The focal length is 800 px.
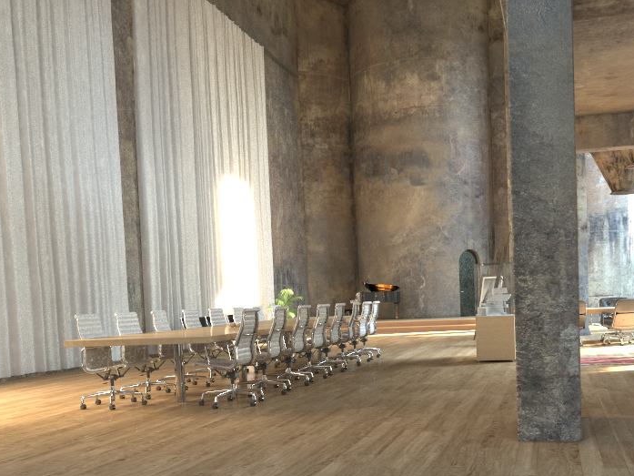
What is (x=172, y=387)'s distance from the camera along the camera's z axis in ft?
34.8

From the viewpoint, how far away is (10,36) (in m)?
13.5

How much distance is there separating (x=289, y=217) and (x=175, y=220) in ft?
28.5

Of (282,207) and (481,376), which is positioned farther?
(282,207)

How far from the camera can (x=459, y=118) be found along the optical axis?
90.3ft

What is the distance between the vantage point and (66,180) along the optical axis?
14555 mm

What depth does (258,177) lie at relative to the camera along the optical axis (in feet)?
78.4

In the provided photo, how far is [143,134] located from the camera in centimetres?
1745

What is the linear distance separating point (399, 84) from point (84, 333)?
20538 millimetres

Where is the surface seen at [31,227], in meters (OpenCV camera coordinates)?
(-4.62, -0.14, 13.47)

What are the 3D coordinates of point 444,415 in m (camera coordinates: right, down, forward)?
(1.13, 1.57, 6.94)

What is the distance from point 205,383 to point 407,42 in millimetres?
19298

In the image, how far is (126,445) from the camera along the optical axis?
6.19m

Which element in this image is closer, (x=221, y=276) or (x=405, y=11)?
(x=221, y=276)

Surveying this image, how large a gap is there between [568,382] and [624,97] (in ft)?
24.9

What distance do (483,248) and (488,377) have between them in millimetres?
18021

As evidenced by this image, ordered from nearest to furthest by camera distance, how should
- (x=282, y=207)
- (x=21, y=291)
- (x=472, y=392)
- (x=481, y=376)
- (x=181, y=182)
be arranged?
(x=472, y=392), (x=481, y=376), (x=21, y=291), (x=181, y=182), (x=282, y=207)

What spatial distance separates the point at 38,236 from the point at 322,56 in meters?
17.5

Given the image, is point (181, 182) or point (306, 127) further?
point (306, 127)

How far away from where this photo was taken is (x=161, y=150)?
18.2m

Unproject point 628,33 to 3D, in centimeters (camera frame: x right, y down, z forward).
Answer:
(342, -223, 897)

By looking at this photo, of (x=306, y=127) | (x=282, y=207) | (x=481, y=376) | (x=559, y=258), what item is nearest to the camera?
(x=559, y=258)

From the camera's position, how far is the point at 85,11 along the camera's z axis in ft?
51.7
